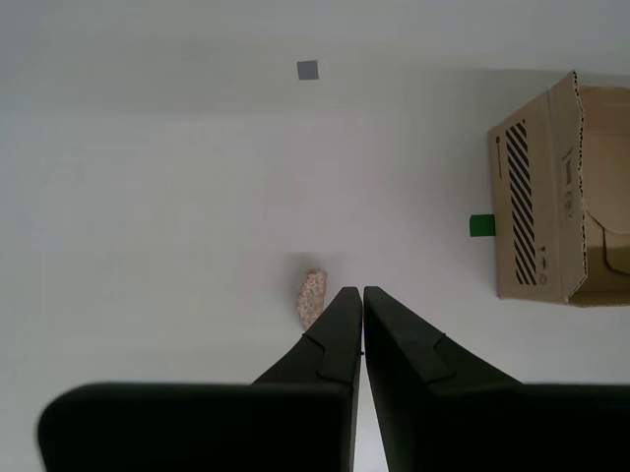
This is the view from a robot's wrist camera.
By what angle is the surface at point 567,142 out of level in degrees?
84°.

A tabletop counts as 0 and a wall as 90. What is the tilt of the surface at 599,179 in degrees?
2°.

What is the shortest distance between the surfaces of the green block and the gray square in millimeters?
238 millimetres.

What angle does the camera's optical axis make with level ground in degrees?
84°.

